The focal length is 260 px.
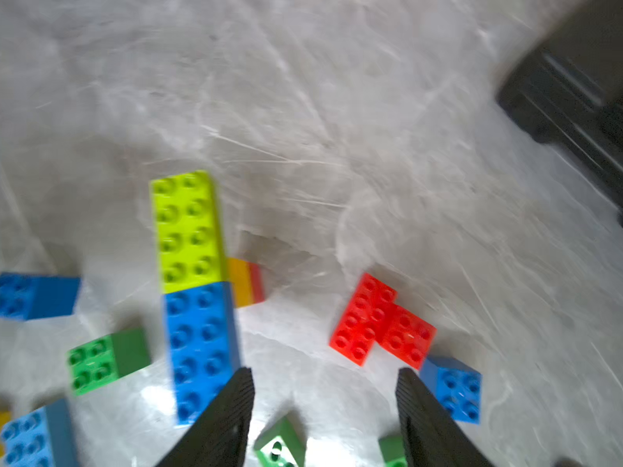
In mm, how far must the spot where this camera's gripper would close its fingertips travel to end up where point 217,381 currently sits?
72

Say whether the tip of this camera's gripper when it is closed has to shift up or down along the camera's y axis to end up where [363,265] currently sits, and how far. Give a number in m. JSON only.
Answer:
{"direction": "up", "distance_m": 0.023}

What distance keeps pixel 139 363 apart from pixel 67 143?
0.22m

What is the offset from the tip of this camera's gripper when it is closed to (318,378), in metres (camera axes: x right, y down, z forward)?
(0.001, 0.065, 0.130)

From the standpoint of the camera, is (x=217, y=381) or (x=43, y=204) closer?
(x=217, y=381)

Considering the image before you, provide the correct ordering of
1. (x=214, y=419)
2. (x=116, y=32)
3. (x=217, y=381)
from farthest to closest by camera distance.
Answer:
(x=116, y=32), (x=217, y=381), (x=214, y=419)

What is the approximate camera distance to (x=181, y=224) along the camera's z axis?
6.07 inches

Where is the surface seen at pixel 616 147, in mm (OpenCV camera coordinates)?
(247, -65, 200)

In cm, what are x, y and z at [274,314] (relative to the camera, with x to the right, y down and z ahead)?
(-3.2, 6.7, 23.6)

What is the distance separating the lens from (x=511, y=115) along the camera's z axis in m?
0.25

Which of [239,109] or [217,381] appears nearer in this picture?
[217,381]

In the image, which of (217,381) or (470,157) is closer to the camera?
(217,381)

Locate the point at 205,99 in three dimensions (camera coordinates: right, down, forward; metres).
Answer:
(-0.110, -0.130, 0.278)

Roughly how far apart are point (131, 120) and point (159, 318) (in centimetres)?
18.9

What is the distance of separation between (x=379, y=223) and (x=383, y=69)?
155 millimetres

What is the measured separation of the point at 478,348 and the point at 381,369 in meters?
0.09

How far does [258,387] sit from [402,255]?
166 millimetres

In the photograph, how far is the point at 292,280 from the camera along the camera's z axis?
0.790ft

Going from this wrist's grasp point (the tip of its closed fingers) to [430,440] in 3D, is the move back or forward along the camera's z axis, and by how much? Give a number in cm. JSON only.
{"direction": "back", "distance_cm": 3.0}

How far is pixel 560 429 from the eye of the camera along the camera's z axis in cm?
20.6

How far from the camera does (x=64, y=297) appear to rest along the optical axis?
0.781 ft

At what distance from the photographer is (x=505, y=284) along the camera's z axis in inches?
8.99

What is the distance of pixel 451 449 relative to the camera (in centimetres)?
6.0

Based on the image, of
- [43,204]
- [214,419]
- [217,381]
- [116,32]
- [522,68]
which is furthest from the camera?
[116,32]

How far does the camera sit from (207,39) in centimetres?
29.1

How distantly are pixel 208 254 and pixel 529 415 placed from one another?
0.28 meters

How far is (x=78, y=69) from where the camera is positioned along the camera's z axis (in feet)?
0.96
